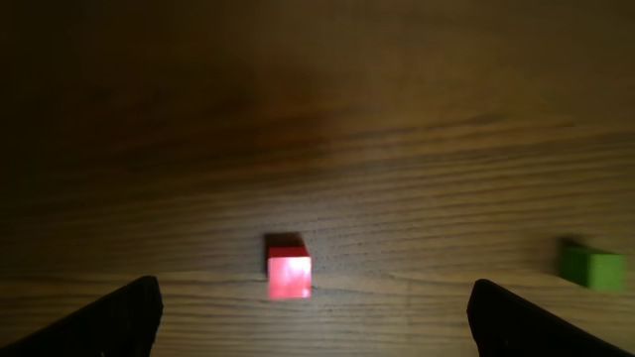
Input: Should the green cube seen at x=591, y=267 be moved right or left so that it lands in the horizontal middle of the photo?
Output: left
Input: Is the straight-line distance between the gripper's fingertips and the red cube seen at x=290, y=259 at most 6cm? Return a boolean.
Output: false
